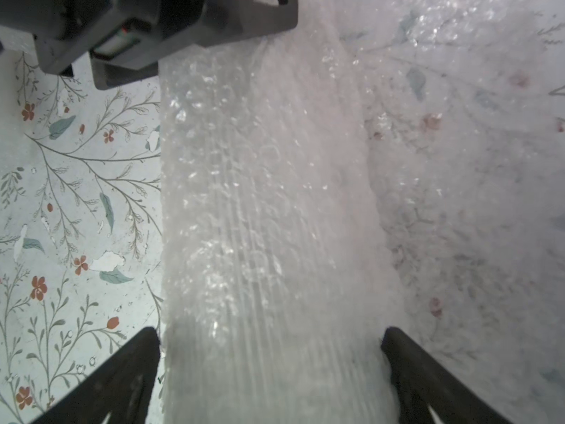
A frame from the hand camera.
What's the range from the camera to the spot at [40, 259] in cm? Approximately 19.6 cm
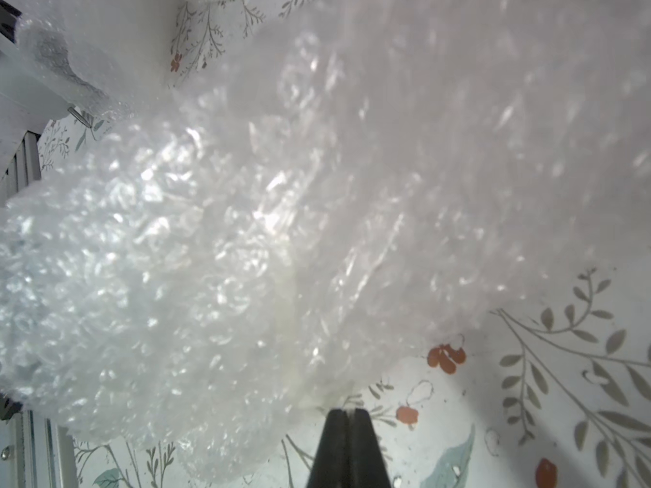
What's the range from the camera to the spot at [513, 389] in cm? Approximately 11.2 cm
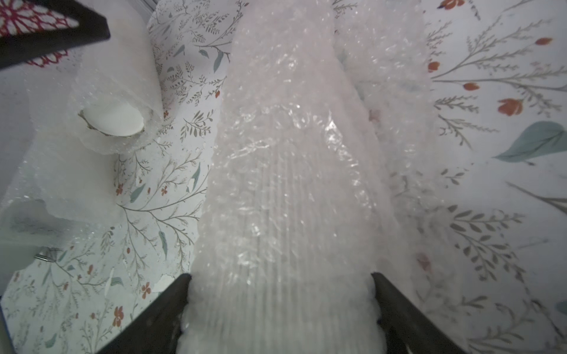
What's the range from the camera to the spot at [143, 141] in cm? Approximately 31.2 cm
